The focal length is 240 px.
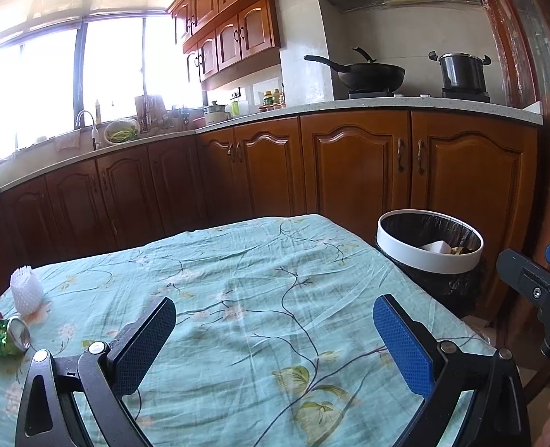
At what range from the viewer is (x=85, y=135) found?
4.416ft

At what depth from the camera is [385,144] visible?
72.4 centimetres

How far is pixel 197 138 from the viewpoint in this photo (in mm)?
1548

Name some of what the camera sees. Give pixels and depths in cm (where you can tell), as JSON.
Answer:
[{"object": "cloth", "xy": [246, 284], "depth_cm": 32.1}, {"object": "pot", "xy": [461, 71]}, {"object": "wok", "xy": [370, 76], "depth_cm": 81.1}, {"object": "crushed can", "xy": [8, 333]}, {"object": "bin run wooden cabinets", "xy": [354, 164], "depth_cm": 83.9}]

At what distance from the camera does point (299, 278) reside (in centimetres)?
32.1

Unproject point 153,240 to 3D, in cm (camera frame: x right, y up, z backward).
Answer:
(-83.4, -11.1, -148.9)

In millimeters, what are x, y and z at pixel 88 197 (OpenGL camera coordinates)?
(-1128, 163, -1124)

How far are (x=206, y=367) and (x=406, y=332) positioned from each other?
0.617 feet

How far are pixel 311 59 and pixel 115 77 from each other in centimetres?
189.9

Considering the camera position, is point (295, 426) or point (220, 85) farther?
point (220, 85)

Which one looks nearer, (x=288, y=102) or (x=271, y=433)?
(x=271, y=433)

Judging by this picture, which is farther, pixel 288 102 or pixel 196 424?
pixel 288 102

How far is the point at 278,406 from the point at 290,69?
150.9cm

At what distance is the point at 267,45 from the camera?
1.191m

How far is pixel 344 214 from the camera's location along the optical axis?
0.949 m

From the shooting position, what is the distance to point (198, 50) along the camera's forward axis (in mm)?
1659

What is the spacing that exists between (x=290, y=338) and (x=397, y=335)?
159mm

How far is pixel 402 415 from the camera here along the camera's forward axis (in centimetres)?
11.8
